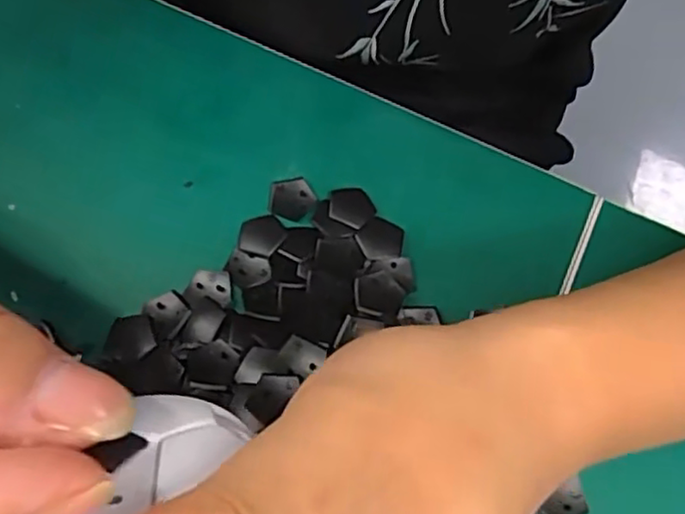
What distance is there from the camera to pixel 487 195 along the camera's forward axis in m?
0.278

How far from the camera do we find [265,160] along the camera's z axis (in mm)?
281

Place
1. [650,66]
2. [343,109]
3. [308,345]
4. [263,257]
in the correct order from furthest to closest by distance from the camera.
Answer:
1. [650,66]
2. [343,109]
3. [263,257]
4. [308,345]

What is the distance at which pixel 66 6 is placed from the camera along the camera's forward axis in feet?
0.972

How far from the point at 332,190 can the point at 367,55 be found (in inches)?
2.92

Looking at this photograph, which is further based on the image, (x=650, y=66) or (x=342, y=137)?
(x=650, y=66)

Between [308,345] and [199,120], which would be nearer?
[308,345]

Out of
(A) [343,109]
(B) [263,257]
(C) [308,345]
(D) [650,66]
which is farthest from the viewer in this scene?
(D) [650,66]

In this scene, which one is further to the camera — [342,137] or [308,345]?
[342,137]

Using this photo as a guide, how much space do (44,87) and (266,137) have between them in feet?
0.329

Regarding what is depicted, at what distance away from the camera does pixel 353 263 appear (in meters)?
0.258

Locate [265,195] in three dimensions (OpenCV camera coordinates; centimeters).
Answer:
(-3.2, -2.6, 27.5)

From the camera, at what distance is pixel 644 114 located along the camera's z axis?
4.181 feet

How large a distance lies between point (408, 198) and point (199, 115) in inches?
3.86

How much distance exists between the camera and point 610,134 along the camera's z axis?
1305 mm

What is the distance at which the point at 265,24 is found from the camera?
303 mm

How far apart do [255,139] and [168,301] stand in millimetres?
79

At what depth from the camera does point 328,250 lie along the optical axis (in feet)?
0.844

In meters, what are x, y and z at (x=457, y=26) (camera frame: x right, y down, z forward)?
(0.048, -0.096, 0.267)

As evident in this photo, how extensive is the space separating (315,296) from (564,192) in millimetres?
118

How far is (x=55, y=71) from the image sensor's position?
0.288 m

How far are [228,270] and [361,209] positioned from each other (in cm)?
5.9

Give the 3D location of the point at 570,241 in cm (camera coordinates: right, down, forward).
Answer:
(9.5, -0.7, 27.3)
